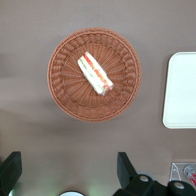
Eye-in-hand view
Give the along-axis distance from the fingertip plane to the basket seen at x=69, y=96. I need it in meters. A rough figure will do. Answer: Roughly 0.42 m.
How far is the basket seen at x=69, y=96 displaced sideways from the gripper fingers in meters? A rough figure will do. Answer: Left 0.03 m.
